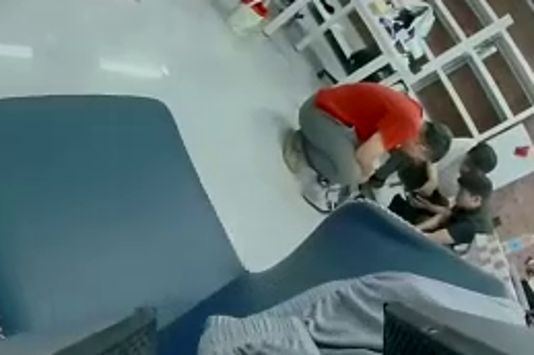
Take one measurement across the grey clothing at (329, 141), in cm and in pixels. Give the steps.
True span ≈ 38.7 cm
Edge pixels: (327, 113), (332, 183)
Apparent span = √((332 − 327)² + (183 − 113)²) = 70 px
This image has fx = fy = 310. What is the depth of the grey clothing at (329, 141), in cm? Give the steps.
Distance from the camera = focal length × true span ÷ apparent span = 310 × 38.7 ÷ 70 = 171.4 cm
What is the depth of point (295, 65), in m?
2.750
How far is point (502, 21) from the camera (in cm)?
297.8
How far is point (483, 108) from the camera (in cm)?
362.6
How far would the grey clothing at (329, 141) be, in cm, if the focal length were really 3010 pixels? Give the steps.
Distance from the camera = focal length × true span ÷ apparent span = 3010 × 38.7 ÷ 70 = 1664.1 cm
